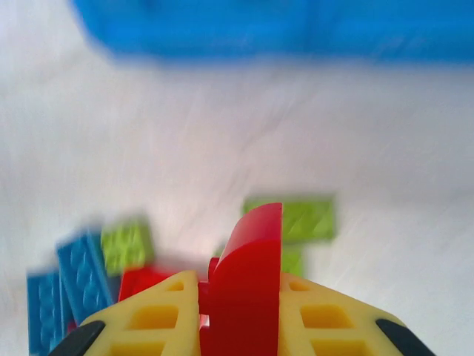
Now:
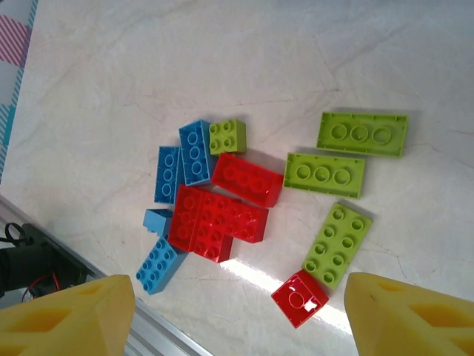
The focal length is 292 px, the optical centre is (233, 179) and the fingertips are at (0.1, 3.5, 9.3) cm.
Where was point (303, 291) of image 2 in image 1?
out of view
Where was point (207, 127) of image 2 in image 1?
[96, 236]
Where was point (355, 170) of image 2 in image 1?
[291, 265]
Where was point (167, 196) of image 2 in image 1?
[50, 345]
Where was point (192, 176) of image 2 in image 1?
[86, 311]
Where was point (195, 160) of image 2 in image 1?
[88, 285]
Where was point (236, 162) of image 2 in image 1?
[148, 278]
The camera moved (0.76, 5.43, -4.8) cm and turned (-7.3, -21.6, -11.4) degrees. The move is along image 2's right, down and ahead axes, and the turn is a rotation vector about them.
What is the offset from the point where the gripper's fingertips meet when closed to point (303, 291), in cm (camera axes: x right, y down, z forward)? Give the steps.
Match in image 1: out of view, so can't triangulate
Depth: about 22.9 cm
Right of the camera = (x - centre x) * depth / focal length = (303 - 233) * 22.9 / 292 = 5.5 cm
Down from the camera = (y - centre y) * depth / focal length = (291 - 179) * 22.9 / 292 = 8.8 cm
From the fingertips = (right, down, depth) - fingertips = (5.5, 8.8, 22.9) - (0.1, 3.5, 9.3) = (5.4, 5.3, 13.6) cm
Would closing now pinch that exact spot? no
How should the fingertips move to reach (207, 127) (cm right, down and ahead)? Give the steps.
Match in image 1: (96, 236)
Lens distortion: small
Corrected for the turn = (96, 236) rotated by (7.3, 21.6, 11.4) degrees = (211, 180)
Shift in y = 180 - 127 = 53 px
Pixels from centre = 180 - 179 = 1 px
Depth = (focal length * move down - pixels from centre * move ahead) / shift = (292 * 5.43 - 1 * (-4.8)) / 53 = (1585.56 - (-4.8)) / 53 = 1590.36 / 53 = 30.0 cm
Right of the camera = (x - centre x) * depth / focal length = (207 - 233) * 30.0 / 292 = -2.7 cm
Down from the camera = (y - centre y) * depth / focal length = (127 - 179) * 30.0 / 292 = -5.3 cm
From the fingertips = (right, down, depth) - fingertips = (-2.7, -5.3, 30.0) - (0.1, 3.5, 9.3) = (-2.8, -8.8, 20.7) cm
Would closing now pinch that exact spot? no
